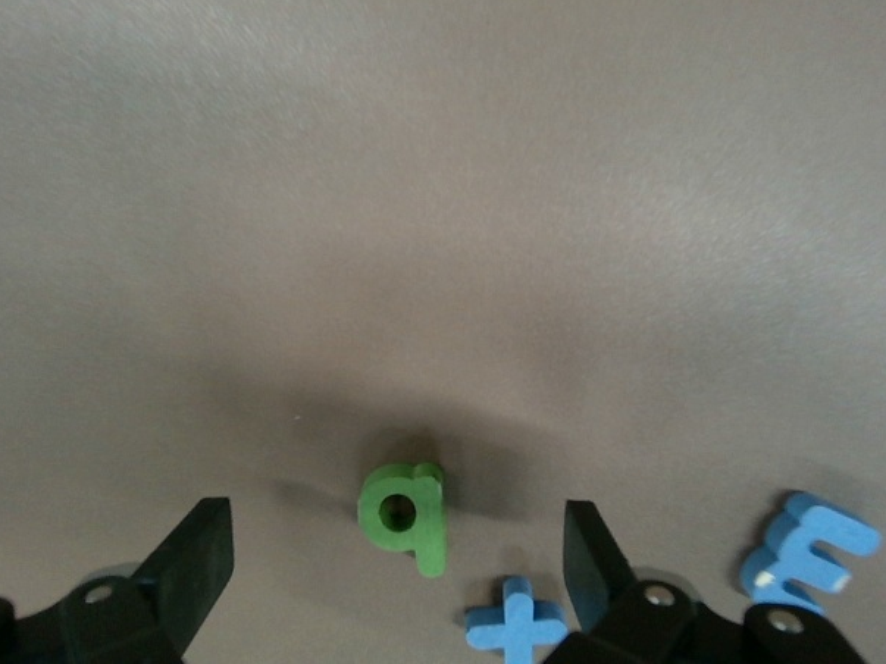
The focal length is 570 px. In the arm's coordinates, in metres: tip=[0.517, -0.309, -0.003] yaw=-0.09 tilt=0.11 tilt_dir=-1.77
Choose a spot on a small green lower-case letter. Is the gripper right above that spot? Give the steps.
Small green lower-case letter: at (401, 509)
Spot straight below the gripper: (397, 533)
Offset right in the picture ≈ 0.001 m
Offset up in the picture ≈ 0.006 m
Picture right, in the arm's axes = (cos(yaw), sin(yaw)) = (cos(-0.09), sin(-0.09)) = (0.996, -0.090)
Picture up, in the arm's axes = (-sin(yaw), cos(yaw)) = (0.090, 0.996)
Move = offset right * picture right + offset up * picture up = 0.001 * (0.996, -0.090) + 0.006 * (0.090, 0.996) = (0.002, 0.006) m
New position = tip + move = (0.517, -0.309) + (0.002, 0.006) = (0.519, -0.303) m
Length of the move = sqrt(0.002^2 + 0.006^2) = 0.006 m
Lined up (within 0.02 m)? 0.006 < 0.02, so yes
